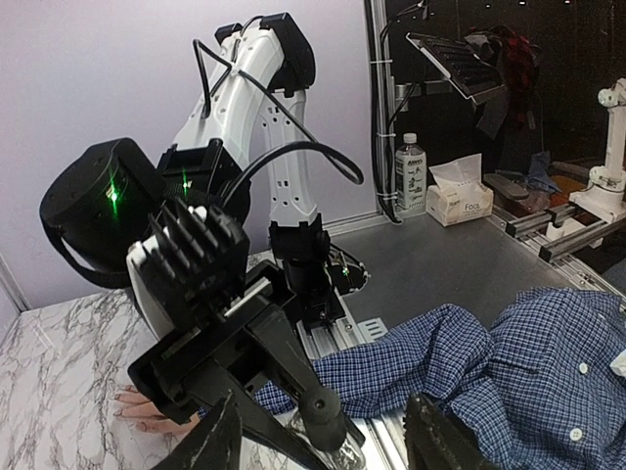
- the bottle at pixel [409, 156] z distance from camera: 740 mm
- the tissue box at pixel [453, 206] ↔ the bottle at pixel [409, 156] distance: 157 mm
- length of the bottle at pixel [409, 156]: 185 mm
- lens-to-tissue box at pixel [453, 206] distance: 690 mm
